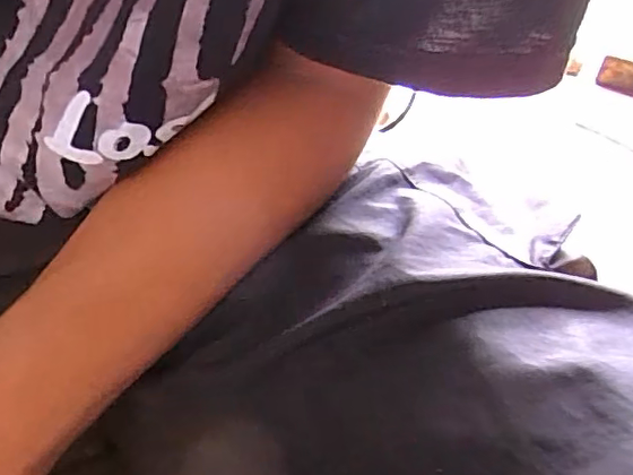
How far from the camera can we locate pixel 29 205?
31.2cm

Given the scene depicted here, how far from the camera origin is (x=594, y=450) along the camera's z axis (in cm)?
20.7

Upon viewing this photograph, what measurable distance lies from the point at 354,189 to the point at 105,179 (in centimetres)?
11.7

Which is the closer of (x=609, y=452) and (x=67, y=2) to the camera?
(x=609, y=452)

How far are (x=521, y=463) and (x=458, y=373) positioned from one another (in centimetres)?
3.8

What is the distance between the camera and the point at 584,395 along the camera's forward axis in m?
0.217

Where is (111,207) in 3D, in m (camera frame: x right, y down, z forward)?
(-0.088, -0.013, 0.269)

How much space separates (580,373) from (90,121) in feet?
0.668

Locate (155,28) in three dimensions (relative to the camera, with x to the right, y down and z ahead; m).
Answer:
(-0.056, -0.073, 0.217)

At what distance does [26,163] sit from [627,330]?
0.833 ft

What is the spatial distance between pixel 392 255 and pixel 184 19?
127 millimetres

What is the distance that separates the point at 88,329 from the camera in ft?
0.824

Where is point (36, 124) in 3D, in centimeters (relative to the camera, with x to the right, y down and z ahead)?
(-11.5, -4.6, 25.6)

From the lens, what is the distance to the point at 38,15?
258 mm

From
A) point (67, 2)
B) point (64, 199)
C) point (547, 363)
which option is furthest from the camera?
point (64, 199)

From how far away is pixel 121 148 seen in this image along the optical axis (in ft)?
0.831

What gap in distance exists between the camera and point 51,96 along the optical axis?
0.815ft

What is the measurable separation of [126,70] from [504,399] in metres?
0.182

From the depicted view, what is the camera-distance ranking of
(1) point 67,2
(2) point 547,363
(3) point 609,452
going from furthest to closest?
(1) point 67,2 → (2) point 547,363 → (3) point 609,452

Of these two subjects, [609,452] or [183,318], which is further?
[183,318]

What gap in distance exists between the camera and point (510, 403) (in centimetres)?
22.8

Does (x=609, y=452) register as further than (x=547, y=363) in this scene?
No

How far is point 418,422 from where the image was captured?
247 millimetres
